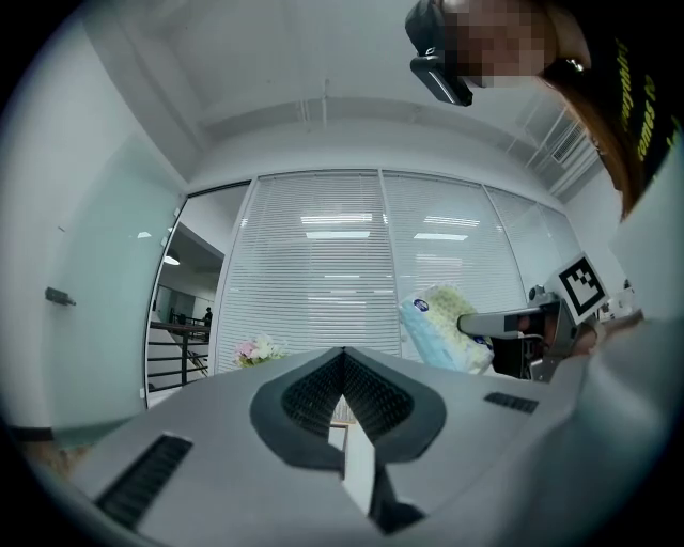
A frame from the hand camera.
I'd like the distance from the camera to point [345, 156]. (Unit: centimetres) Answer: 127.6
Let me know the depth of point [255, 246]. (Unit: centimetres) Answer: 103.0
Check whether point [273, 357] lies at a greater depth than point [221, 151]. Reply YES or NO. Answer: NO
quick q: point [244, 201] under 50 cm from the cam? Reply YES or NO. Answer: NO
